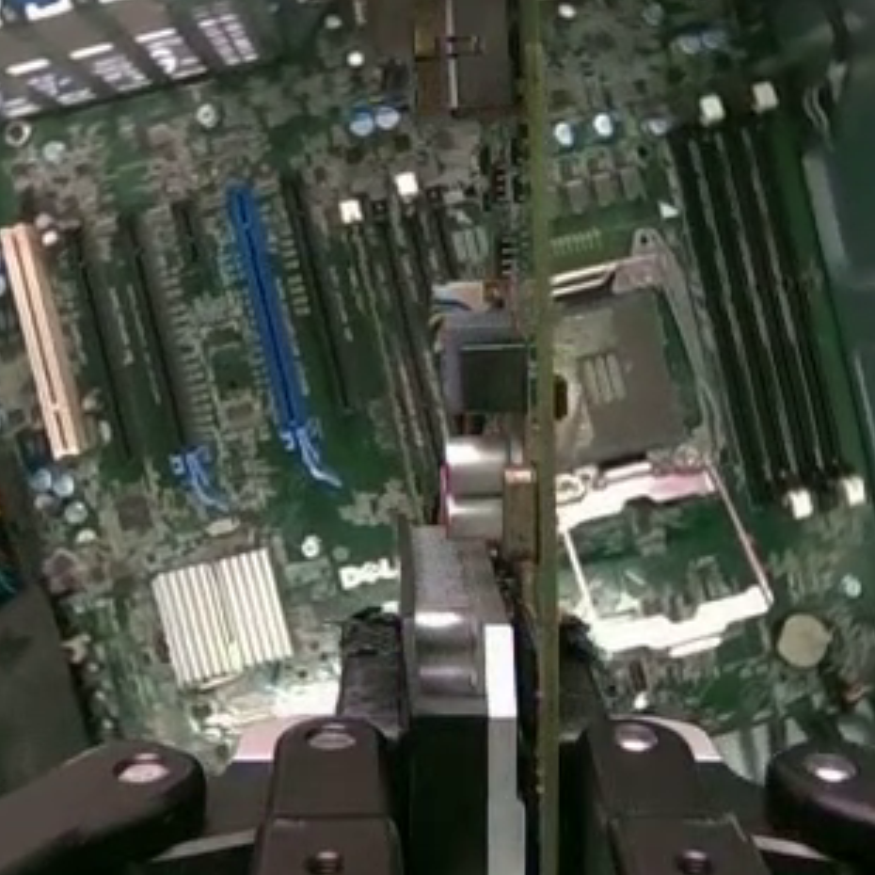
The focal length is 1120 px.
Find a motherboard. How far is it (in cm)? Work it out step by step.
Location: (221, 286)
Opposite edges: (31, 504), (821, 279)
Span in the image = sqrt((821 - 31)^2 + (504 - 279)^2) = 821 px
Physical span ≈ 30.5 cm
Distance from the camera = focal length * physical span / span in the image = 1120 * 30.5 / 821 = 41.6 cm
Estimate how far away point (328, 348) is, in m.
0.407
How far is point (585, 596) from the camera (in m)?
0.410
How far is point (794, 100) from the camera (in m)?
0.409
